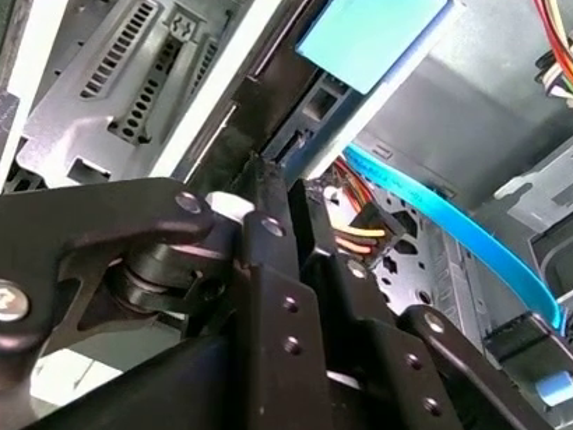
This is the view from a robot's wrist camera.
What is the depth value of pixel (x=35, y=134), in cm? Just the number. 16.6
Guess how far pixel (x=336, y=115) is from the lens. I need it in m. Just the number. 0.149
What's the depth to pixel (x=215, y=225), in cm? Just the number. 11.6
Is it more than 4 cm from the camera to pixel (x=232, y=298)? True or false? true
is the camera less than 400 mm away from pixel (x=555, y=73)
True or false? true
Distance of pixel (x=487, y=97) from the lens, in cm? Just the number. 30.8
